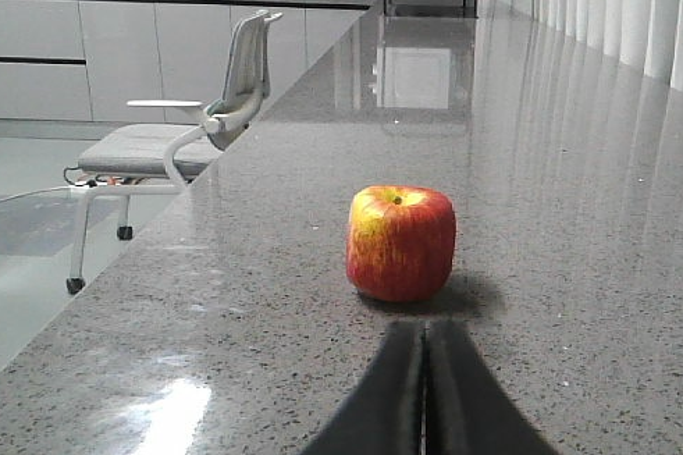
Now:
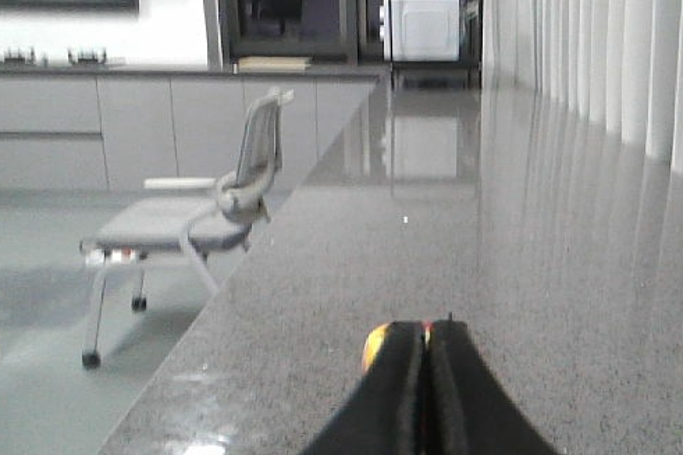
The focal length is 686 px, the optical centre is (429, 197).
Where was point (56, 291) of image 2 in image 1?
[39, 216]
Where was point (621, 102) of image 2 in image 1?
[620, 23]
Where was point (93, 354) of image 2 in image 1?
[78, 278]
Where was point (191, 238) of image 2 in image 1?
[176, 163]
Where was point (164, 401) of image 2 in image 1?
[137, 267]
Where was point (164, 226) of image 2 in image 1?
[149, 150]
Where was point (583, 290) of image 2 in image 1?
[579, 184]
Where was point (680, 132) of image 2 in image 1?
[682, 48]
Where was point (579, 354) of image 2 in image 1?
[575, 236]
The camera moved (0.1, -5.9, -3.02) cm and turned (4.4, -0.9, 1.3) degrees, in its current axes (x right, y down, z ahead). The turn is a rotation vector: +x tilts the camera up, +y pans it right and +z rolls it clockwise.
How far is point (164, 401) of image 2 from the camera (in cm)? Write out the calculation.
Same point in image 1: (137, 267)
Lens distortion: small
With the camera's turn undone = (137, 267) rotated by (-4.4, 0.9, -1.3) degrees = (149, 327)
Parallax in y = 327 - 401 = -74 px
Pixels from centre = 327 - 197 = 130 px
Depth = (focal length * move down - pixels from centre * move ahead) / parallax = (686 * (-5.9) - 130 * (-3.02)) / (-74) = (-4047.4 - (-392.6)) / (-74) = -3654.8 / (-74) = 49.4 cm
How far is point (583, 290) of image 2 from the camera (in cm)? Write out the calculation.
Same point in image 1: (579, 184)
Lens distortion: small
With the camera's turn undone = (579, 184) rotated by (-4.4, 0.9, -1.3) degrees = (591, 233)
Parallax in y = 233 - 290 = -57 px
Pixels from centre = 233 - 197 = 36 px
Depth = (focal length * move down - pixels from centre * move ahead) / parallax = (686 * (-5.9) - 36 * (-3.02)) / (-57) = (-4047.4 - (-108.72)) / (-57) = -3938.68 / (-57) = 69.1 cm
